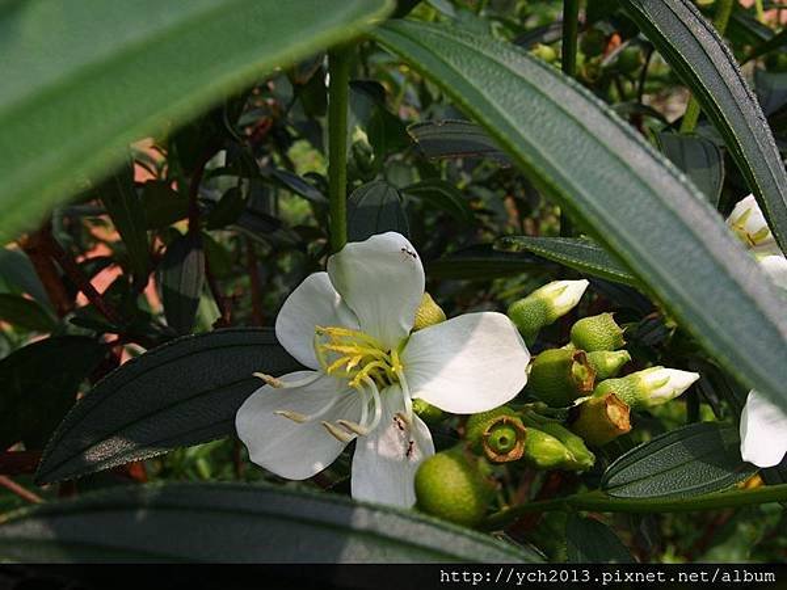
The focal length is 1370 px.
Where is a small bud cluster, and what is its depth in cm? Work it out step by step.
Pixel: (556, 414)
Endpoints: (423, 509), (625, 341)
Size in the image = sqrt((625 - 423)^2 + (509 - 341)^2) = 263 px
Actual size ≈ 4.5 cm
Distance = focal length * actual size / size in the image = 1370 * 4.5 / 263 = 23.4 cm
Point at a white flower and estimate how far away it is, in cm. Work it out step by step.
Pixel: (373, 371)
Endpoints: (252, 455), (501, 314)
Size in the image = sqrt((501 - 252)^2 + (455 - 314)^2) = 286 px
Actual size ≈ 5.1 cm
Distance = focal length * actual size / size in the image = 1370 * 5.1 / 286 = 24.4 cm
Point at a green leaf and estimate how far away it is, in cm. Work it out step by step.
Pixel: (163, 400)
Endpoints: (37, 473), (278, 345)
Size in the image = sqrt((278 - 37)^2 + (473 - 345)^2) = 273 px
Actual size ≈ 4.9 cm
Distance = focal length * actual size / size in the image = 1370 * 4.9 / 273 = 24.6 cm
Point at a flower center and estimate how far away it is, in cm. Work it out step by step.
Pixel: (358, 376)
Endpoints: (256, 373), (412, 403)
Size in the image = sqrt((412 - 256)^2 + (403 - 373)^2) = 159 px
Actual size ≈ 2.9 cm
Distance = focal length * actual size / size in the image = 1370 * 2.9 / 159 = 25.0 cm
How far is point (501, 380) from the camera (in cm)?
22.8
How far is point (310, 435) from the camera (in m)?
0.244
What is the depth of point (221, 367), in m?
0.253
